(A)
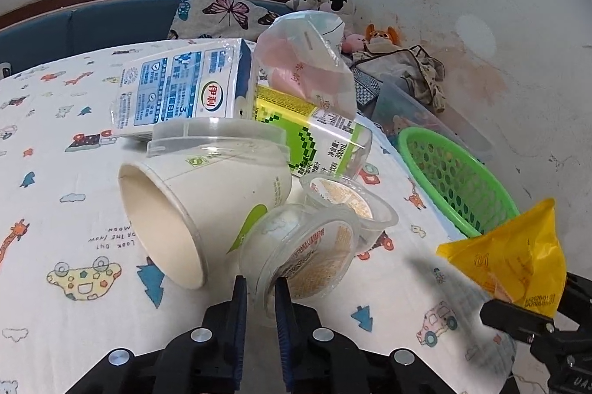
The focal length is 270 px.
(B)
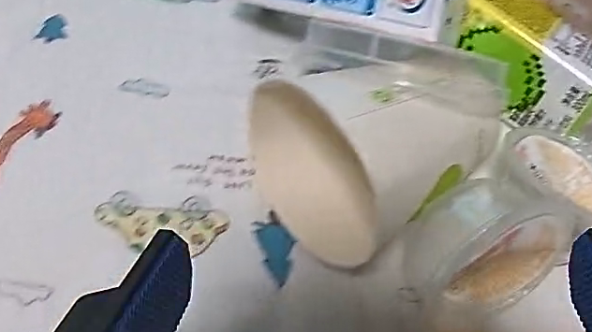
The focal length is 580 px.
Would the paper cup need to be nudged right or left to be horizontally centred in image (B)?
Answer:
left
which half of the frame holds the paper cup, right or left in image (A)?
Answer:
left
